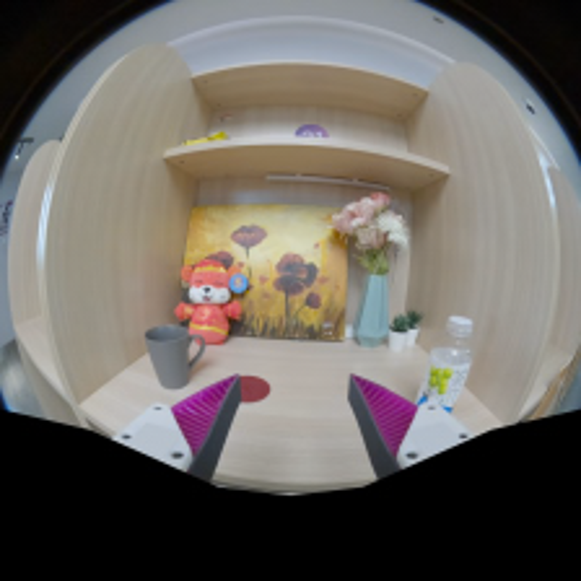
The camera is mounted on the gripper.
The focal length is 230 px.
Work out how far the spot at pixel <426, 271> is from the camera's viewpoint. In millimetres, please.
587
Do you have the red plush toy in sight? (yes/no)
yes
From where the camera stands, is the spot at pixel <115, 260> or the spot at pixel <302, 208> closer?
spot at pixel <115, 260>
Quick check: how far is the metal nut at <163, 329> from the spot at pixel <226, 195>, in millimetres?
not visible
